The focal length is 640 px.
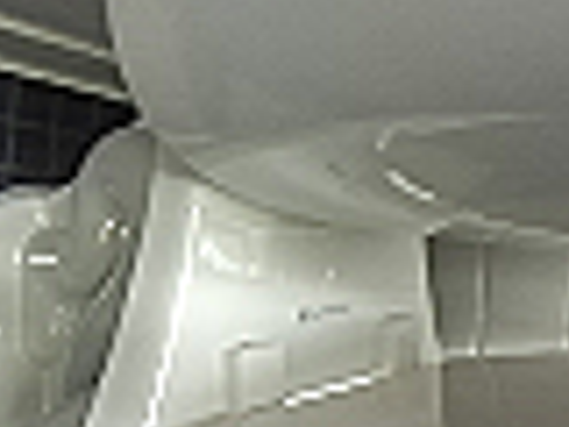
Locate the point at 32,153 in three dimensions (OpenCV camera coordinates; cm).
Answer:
(-29.6, -7.1, 73.1)

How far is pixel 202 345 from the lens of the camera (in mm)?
362

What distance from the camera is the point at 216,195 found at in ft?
1.23

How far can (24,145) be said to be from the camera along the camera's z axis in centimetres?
72.3

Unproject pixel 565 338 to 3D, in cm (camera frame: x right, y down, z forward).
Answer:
(24.8, 11.1, 57.9)

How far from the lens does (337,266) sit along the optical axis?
44.8 centimetres

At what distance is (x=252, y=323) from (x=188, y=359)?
0.168ft

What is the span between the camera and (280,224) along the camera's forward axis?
0.41 metres

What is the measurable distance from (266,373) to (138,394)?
0.292 feet

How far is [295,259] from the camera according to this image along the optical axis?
1.373ft

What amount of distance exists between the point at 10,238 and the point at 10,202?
38 mm

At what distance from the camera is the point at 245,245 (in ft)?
1.27

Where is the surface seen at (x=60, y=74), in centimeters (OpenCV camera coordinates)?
(-26.3, -16.2, 74.1)

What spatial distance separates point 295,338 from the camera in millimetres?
417

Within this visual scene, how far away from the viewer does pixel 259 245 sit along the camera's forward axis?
396 mm

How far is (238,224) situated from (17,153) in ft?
1.45

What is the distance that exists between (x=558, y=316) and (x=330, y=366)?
0.836 feet
